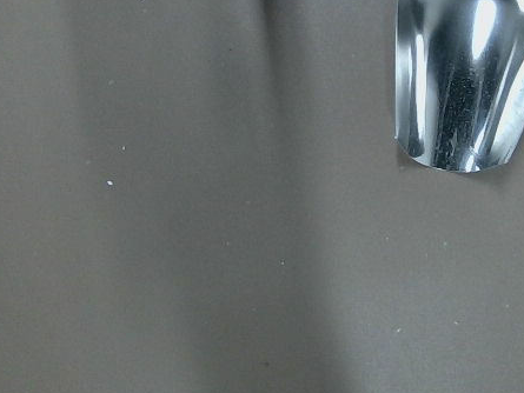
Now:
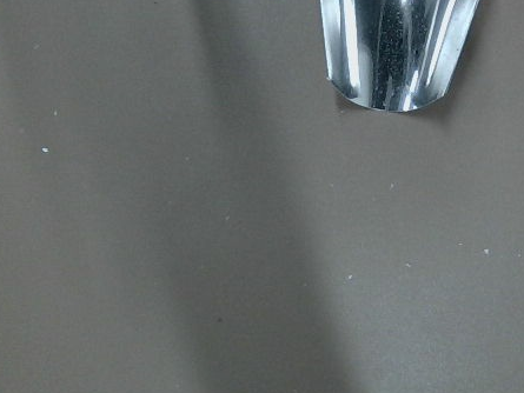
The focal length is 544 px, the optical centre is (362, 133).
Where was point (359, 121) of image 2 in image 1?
[419, 178]
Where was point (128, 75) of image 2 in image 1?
[198, 117]
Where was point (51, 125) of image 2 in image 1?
[118, 159]
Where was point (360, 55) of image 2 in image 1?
[427, 115]
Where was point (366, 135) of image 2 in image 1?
[423, 192]
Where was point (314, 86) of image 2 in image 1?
[377, 140]
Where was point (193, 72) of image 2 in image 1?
[261, 118]
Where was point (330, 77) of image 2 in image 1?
[397, 135]
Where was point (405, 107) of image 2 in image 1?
[467, 168]
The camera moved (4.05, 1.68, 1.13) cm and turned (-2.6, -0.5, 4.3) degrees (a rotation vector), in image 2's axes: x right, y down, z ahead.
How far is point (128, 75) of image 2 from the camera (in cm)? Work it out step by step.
In image 1: (198, 117)
Lens distortion: small
Without the rotation = (198, 117) rotated by (2.6, 0.5, -4.3) degrees = (201, 105)
Shift in x = 201 − 128 = 73 px
Pixels from centre = 201 − 362 = -161 px
Depth = (focal length × move right − pixels from centre × move ahead) ÷ shift = (544 × 4.05 − (-161) × 1.13) ÷ 73 = (2203.2 − (-181.93)) ÷ 73 = 2385.13 ÷ 73 = 32.7 cm
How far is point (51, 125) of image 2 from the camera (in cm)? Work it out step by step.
In image 1: (118, 159)
Lens distortion: small
Without the rotation = (118, 159) rotated by (2.6, 0.5, -4.3) degrees = (126, 152)
Shift in x = 126 − 51 = 75 px
Pixels from centre = 126 − 362 = -236 px
Depth = (focal length × move right − pixels from centre × move ahead) ÷ shift = (544 × 4.05 − (-236) × 1.13) ÷ 75 = (2203.2 − (-266.68)) ÷ 75 = 2469.88 ÷ 75 = 32.9 cm
